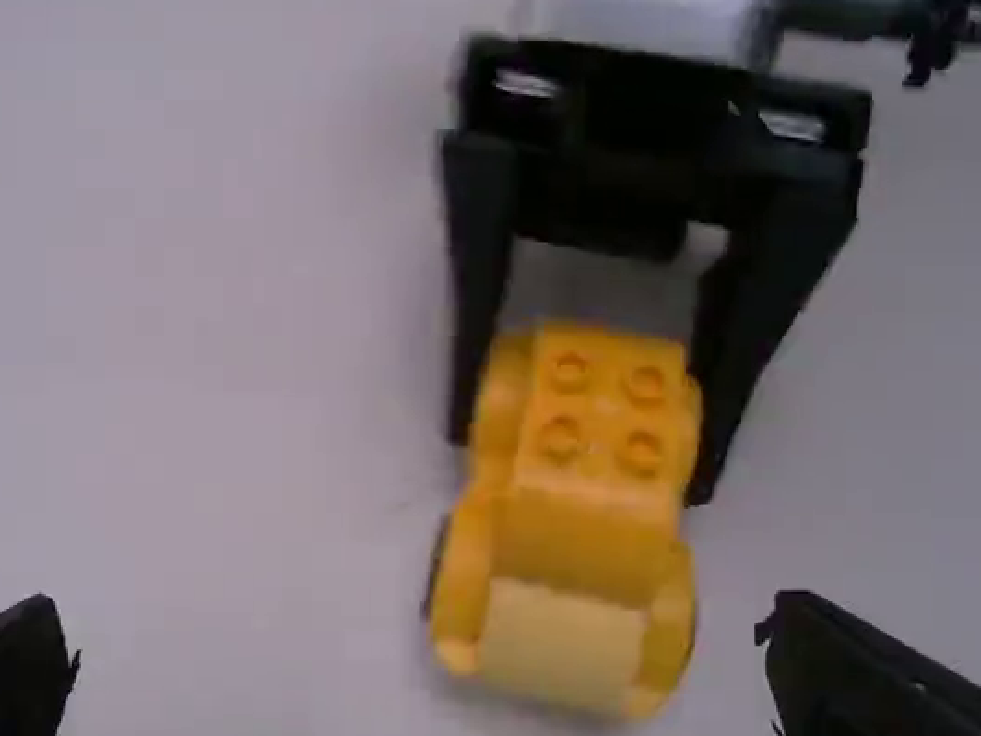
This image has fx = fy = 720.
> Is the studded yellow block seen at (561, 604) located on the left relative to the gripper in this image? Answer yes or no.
no
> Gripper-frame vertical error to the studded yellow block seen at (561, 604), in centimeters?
down by 5.1 cm
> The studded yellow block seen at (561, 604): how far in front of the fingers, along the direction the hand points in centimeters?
5.8 cm
